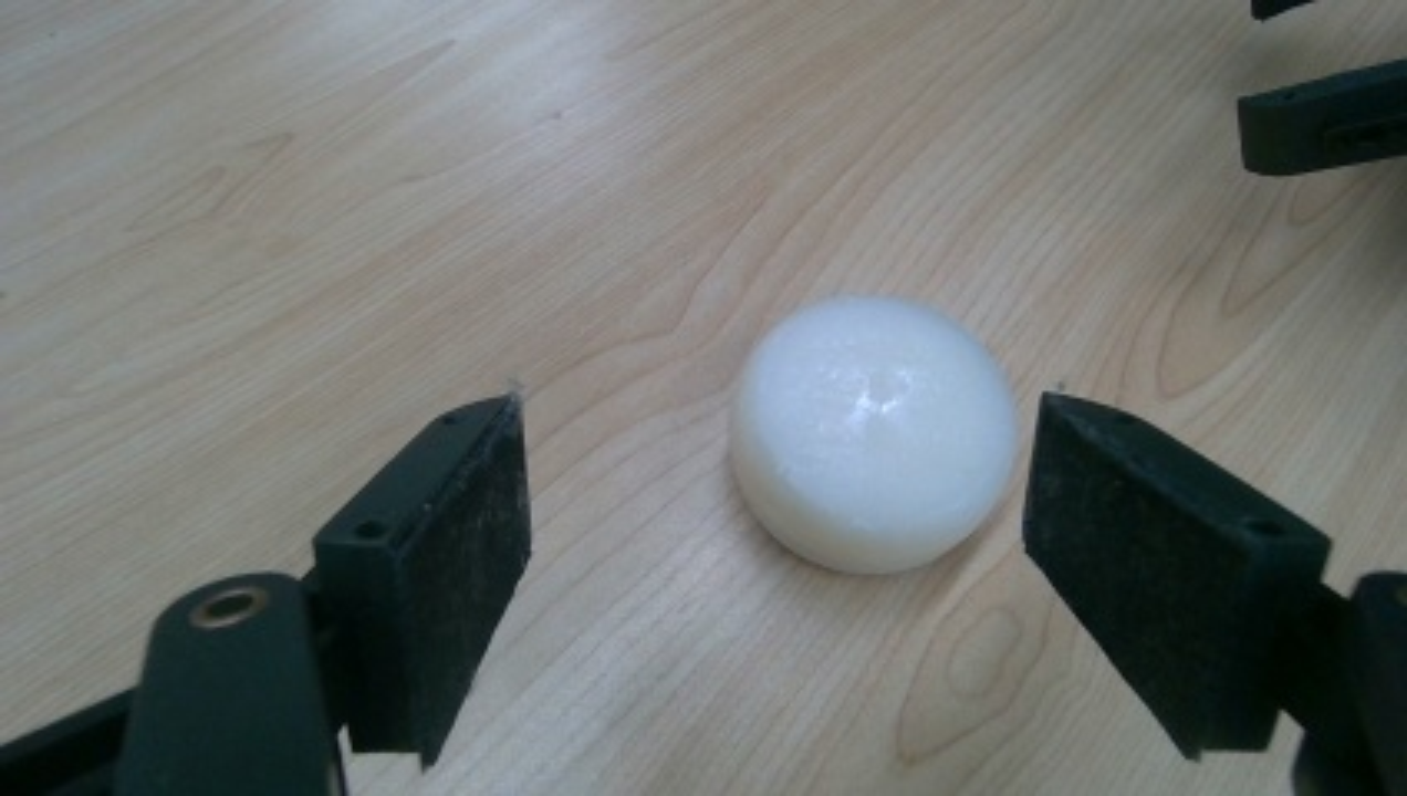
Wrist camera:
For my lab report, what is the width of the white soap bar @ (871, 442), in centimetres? The breadth of the white soap bar @ (871, 442) is about 6.4 centimetres.
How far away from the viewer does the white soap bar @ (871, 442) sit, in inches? Seen from the camera, the white soap bar @ (871, 442) lies at a depth of 6.1 inches.
